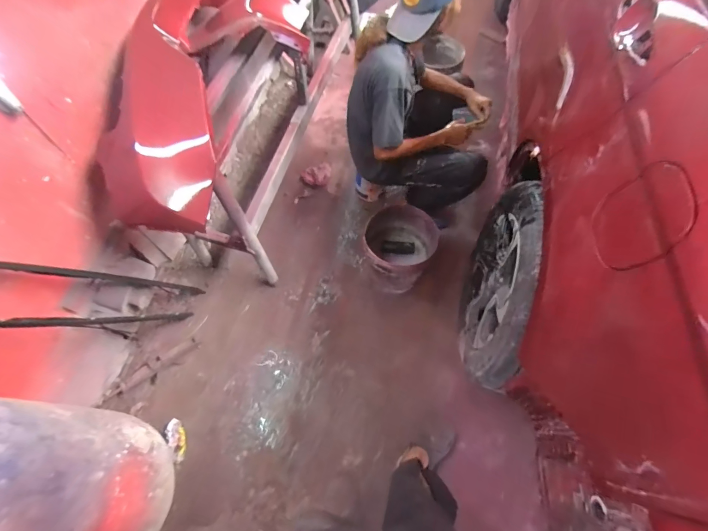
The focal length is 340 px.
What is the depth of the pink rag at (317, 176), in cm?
181.4
